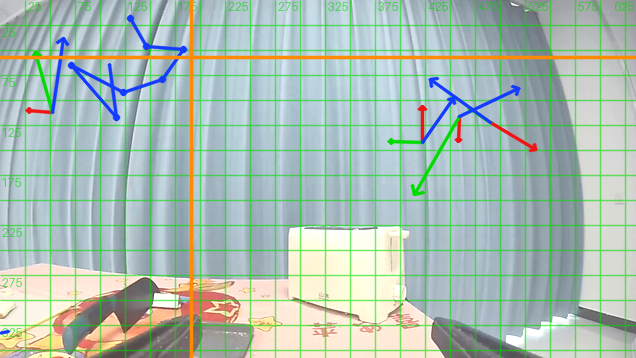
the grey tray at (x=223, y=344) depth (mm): 303
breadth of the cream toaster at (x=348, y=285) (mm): 157
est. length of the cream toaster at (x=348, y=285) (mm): 237
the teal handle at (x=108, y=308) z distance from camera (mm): 269
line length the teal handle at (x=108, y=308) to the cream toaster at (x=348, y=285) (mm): 386
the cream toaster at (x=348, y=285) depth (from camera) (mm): 417
